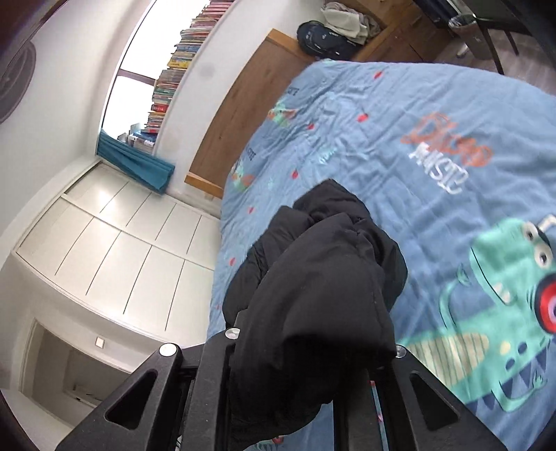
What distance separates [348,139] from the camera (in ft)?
1.819

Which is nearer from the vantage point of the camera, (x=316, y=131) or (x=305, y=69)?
(x=316, y=131)

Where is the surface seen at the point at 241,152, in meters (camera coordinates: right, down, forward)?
(-0.340, -0.720, 1.709)

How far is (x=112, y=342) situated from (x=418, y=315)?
1.958 metres

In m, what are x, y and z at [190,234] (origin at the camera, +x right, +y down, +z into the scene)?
(-0.826, -0.023, 1.827)

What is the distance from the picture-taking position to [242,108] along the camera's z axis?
4.807 ft

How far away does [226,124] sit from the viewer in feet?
5.073

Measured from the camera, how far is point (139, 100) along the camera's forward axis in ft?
4.554

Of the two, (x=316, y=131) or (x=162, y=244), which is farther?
(x=162, y=244)

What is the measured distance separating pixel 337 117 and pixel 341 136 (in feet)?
0.432

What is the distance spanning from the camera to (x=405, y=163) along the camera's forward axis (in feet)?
1.110

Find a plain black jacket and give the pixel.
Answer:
(323, 288)

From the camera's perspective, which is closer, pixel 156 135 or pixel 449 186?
pixel 449 186

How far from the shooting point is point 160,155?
5.613 feet

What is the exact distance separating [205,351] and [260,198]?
1.058 m

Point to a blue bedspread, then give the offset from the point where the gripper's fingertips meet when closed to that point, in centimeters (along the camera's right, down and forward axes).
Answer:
(400, 146), offset (24.0, -22.2, 23.1)

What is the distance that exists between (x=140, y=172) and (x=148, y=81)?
909mm

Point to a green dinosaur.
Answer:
[500,305]

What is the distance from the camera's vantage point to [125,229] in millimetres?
1401

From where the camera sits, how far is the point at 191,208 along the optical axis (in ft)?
6.811
